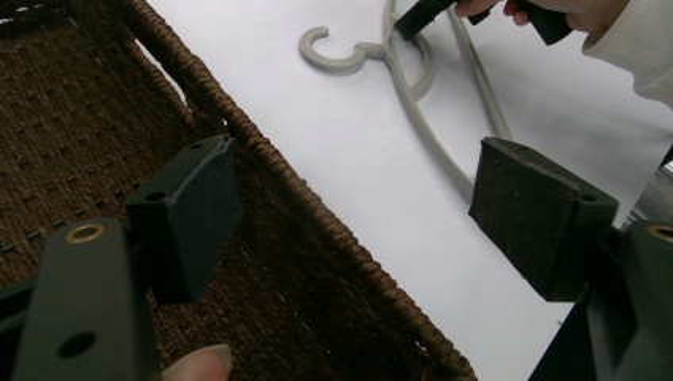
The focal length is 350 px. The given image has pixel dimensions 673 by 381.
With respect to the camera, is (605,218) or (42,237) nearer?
(605,218)

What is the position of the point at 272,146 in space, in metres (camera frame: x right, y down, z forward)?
(-0.023, -0.015, 0.121)

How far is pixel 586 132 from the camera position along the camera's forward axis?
1.161ft

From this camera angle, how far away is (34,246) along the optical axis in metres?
0.195

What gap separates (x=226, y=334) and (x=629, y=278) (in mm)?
185

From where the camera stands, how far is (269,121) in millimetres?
276

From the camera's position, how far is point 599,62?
1.413 feet

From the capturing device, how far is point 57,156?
22.4cm

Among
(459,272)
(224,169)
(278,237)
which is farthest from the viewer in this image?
(459,272)

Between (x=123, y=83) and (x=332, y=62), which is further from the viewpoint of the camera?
(x=332, y=62)

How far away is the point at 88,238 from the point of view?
70mm

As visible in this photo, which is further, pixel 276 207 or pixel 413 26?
pixel 413 26

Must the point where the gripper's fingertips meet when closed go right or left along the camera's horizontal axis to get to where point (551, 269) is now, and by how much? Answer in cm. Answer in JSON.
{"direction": "right", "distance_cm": 4.6}

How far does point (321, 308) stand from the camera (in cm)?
16.0

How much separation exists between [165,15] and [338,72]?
0.166m

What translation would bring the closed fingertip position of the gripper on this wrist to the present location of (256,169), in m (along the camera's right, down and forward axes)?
(-0.035, -0.003, 0.021)

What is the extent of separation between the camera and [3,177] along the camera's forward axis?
211mm

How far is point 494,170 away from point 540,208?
0.072ft

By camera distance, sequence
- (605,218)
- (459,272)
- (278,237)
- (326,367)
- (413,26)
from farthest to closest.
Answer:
(413,26)
(459,272)
(326,367)
(278,237)
(605,218)

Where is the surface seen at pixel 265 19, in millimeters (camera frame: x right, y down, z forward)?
(-70, -169, 339)

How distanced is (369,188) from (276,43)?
170 millimetres

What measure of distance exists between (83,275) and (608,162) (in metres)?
0.421

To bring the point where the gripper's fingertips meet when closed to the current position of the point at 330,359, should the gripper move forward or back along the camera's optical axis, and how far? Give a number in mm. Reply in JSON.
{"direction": "forward", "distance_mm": 87}

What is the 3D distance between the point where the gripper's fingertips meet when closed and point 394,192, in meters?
0.165

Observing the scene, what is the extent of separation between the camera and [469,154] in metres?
0.304

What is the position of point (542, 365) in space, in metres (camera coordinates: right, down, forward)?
(0.134, 0.114, 0.223)

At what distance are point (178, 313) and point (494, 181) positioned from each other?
0.584 ft
